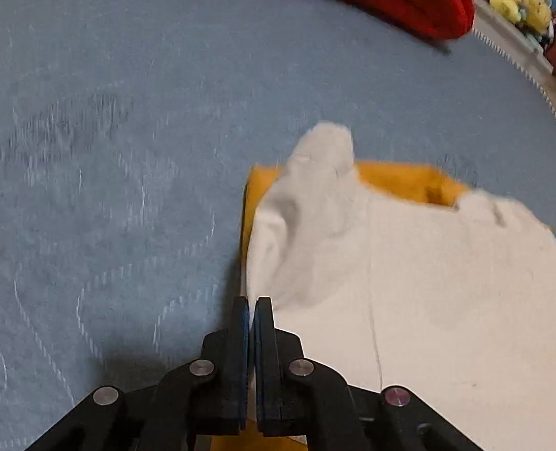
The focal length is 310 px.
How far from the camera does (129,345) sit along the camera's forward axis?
16.0 cm

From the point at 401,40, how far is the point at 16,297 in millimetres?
682

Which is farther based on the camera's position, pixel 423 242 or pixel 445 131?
pixel 445 131

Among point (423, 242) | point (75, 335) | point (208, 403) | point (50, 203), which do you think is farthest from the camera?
point (423, 242)

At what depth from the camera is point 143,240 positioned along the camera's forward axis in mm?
192

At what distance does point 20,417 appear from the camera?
11.1 cm

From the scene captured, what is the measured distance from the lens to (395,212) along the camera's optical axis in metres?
0.237

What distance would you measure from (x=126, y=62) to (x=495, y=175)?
51.4cm

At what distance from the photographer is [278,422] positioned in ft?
0.218

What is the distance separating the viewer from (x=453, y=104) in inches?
17.37

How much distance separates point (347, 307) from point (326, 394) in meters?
0.127

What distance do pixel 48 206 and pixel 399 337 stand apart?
0.262 metres

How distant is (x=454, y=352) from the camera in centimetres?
20.3

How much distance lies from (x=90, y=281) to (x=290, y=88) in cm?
26.5

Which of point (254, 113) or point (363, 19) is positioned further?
point (363, 19)

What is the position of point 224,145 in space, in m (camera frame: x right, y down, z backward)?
(-0.043, -0.065, -0.246)

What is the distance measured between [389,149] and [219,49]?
218 millimetres

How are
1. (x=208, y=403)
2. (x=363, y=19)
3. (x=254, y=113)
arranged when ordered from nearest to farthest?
(x=208, y=403) → (x=254, y=113) → (x=363, y=19)

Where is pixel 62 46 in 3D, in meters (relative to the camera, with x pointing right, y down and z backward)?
(-0.235, -0.201, -0.241)

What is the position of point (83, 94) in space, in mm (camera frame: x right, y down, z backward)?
(-175, -120, -224)

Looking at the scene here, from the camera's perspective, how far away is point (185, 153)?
0.759 ft

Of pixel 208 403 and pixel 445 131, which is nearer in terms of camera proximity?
pixel 208 403

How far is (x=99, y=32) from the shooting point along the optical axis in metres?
0.267
